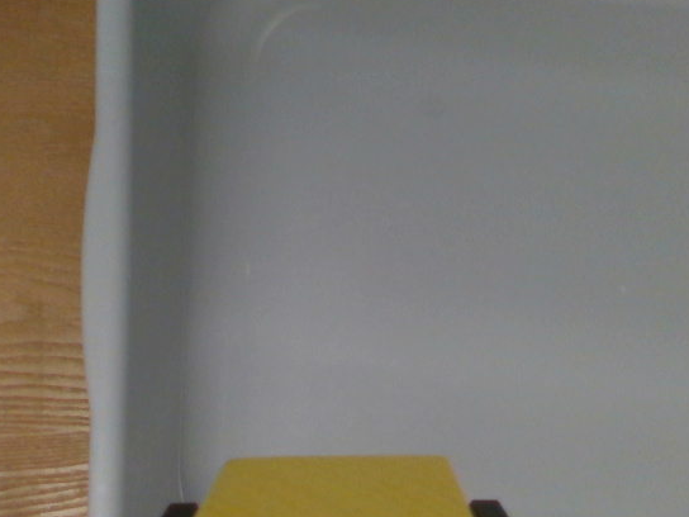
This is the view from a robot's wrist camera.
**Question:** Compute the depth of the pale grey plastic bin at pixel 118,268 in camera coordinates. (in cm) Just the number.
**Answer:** 36.8

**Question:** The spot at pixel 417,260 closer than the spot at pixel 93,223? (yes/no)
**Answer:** no

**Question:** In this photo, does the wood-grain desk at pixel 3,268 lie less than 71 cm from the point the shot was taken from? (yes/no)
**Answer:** yes

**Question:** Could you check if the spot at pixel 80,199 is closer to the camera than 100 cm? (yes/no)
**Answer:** yes

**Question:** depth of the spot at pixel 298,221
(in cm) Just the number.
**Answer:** 48.3

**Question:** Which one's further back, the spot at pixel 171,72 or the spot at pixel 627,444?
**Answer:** spot at pixel 627,444

